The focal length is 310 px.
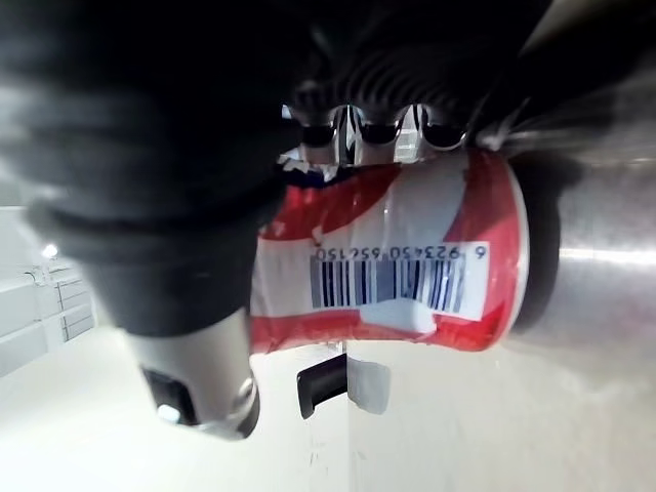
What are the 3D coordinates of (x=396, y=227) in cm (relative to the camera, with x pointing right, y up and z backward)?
(2.3, 0.9, -9.2)

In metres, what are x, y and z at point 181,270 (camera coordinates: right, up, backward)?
(-0.025, -0.002, -0.056)

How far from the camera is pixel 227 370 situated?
72 mm

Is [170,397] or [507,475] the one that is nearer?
[170,397]

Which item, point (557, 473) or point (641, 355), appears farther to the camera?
point (557, 473)

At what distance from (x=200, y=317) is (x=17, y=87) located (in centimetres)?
4.5

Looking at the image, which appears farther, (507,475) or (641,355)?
(507,475)

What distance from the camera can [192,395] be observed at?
7.1 centimetres

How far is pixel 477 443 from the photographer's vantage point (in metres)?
0.13

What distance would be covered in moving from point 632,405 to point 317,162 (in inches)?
4.97

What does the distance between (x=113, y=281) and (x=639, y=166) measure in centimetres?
10.7

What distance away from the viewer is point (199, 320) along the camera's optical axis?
64 mm

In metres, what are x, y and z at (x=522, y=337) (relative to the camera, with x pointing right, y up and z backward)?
(0.067, -0.027, -0.103)

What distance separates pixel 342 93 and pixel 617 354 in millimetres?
90

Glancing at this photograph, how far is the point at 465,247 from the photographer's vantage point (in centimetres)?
8.7

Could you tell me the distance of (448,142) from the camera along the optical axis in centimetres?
10.4

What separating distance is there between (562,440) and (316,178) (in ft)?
0.35

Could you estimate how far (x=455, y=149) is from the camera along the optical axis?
9.9cm

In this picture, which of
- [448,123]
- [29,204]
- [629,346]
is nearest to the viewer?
[29,204]

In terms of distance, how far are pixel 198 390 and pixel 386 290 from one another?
57mm

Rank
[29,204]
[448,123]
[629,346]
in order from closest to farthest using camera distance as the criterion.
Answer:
[29,204]
[629,346]
[448,123]

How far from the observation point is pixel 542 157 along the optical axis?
0.09 m

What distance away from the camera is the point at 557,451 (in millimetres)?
93
